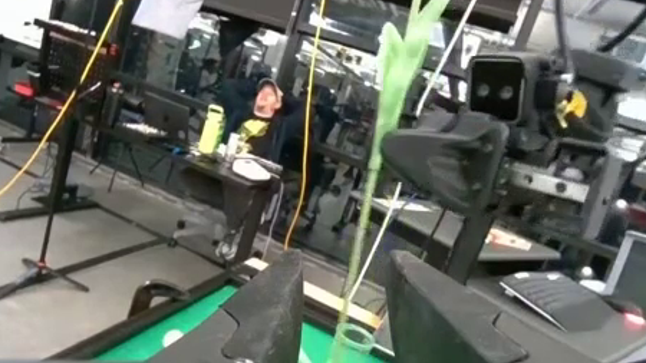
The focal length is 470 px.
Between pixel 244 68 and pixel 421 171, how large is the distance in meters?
3.42

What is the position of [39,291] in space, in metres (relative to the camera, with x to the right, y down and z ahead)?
(-1.282, 0.499, 2.004)

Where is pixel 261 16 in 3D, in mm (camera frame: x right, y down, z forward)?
(-448, -1199, 3379)

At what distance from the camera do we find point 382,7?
3.41 meters

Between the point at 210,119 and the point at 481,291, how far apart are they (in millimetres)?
1619

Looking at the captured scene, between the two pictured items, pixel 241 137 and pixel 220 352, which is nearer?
pixel 220 352

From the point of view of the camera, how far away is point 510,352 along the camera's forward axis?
62mm

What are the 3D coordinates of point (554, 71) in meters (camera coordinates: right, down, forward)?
(0.151, -0.072, 0.313)

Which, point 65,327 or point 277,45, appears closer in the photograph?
point 65,327

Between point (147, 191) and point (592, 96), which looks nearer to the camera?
point (592, 96)

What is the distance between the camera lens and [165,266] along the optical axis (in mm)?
2655

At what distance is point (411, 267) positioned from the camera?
96 millimetres

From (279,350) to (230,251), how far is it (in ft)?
8.45

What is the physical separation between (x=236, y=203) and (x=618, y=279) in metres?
1.74

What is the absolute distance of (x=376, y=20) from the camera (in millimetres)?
3437

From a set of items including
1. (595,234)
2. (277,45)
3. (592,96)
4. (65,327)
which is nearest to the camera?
(595,234)

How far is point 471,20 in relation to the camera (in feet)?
10.95

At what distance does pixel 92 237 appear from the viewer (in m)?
2.65

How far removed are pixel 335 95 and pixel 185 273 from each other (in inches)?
67.90

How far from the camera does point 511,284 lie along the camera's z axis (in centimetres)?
115.1

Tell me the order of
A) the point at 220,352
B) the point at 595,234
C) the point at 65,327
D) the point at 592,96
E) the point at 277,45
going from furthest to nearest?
the point at 277,45, the point at 65,327, the point at 592,96, the point at 595,234, the point at 220,352

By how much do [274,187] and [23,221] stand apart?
1516 millimetres

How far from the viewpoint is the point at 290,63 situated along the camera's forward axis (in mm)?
3419
